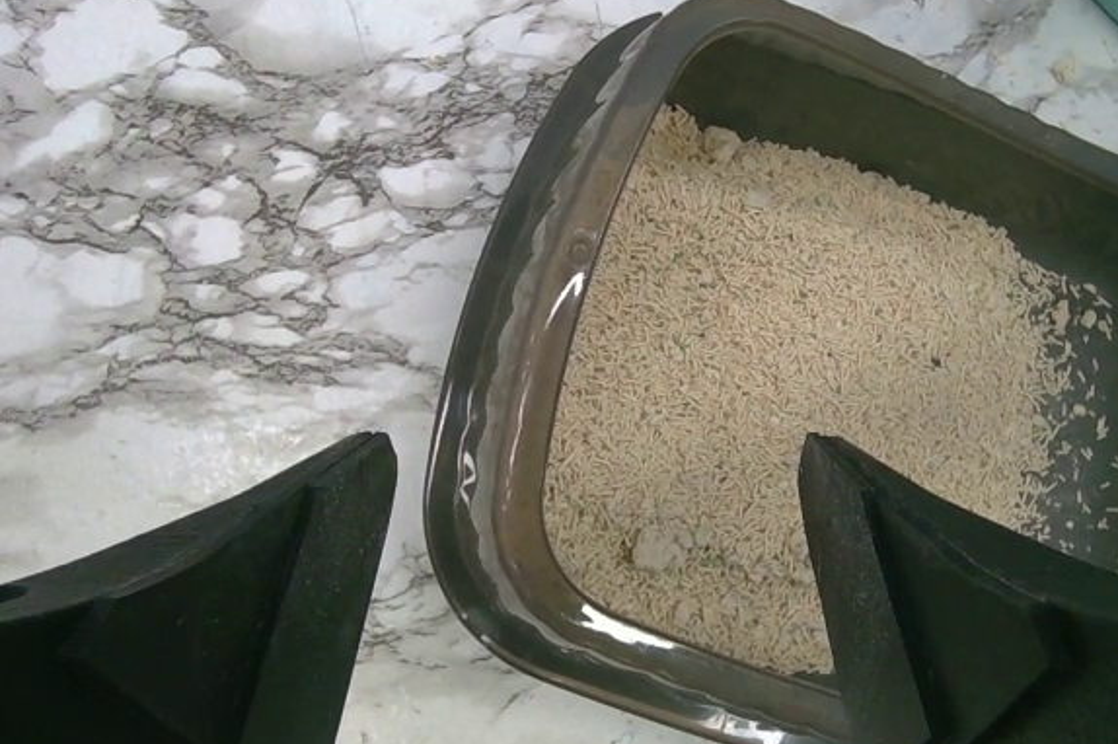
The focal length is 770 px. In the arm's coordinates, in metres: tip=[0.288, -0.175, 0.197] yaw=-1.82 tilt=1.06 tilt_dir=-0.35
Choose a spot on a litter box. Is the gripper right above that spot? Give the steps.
Litter box: at (750, 63)
Spot straight below the gripper: (543, 473)
Gap right in the picture ~ 0.067 m
Gap up in the picture ~ 0.144 m
Picture right, in the arm's axes = (cos(yaw), sin(yaw)) = (cos(-1.82), sin(-1.82)) = (-0.247, -0.969)
Picture up, in the arm's axes = (-sin(yaw), cos(yaw)) = (0.969, -0.247)
Move = gap right * picture right + gap up * picture up = 0.067 * (-0.247, -0.969) + 0.144 * (0.969, -0.247) = (0.123, -0.100) m
Target = tip + move = (0.288, -0.175) + (0.123, -0.100) = (0.411, -0.275) m
Distance to move = sqrt(0.123**2 + (-0.100)**2) = 0.159 m
Lined up (within 0.02 m)? 0.159 >= 0.02, so no
